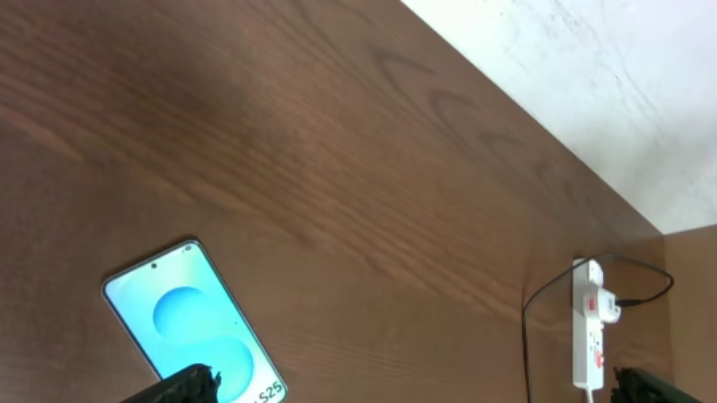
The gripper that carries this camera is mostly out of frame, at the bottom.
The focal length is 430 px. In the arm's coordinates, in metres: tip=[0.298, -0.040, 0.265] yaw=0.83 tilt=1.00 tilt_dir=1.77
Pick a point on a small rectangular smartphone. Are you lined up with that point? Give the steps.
Small rectangular smartphone: pixel (168, 298)
Where the gripper would land if lowered vertically: (136, 372)
Error right in the image ≈ 0.011 m
Error up in the image ≈ 0.050 m
Image right, in the arm's axes = (cos(yaw), sin(yaw)) = (cos(0.83), sin(0.83)) = (0.675, 0.738)
Image up, in the arm's axes = (-sin(yaw), cos(yaw)) = (-0.738, 0.675)
Move = error right × image right + error up × image up = 0.011 × (0.675, 0.738) + 0.050 × (-0.738, 0.675) = (-0.029, 0.042) m
Target = tip + move = (0.298, -0.040) + (-0.029, 0.042) = (0.269, 0.002) m
Distance to move = √((-0.029)² + 0.042²) = 0.051 m
Lined up (within 0.02 m)? 0.051 ≥ 0.02, so no
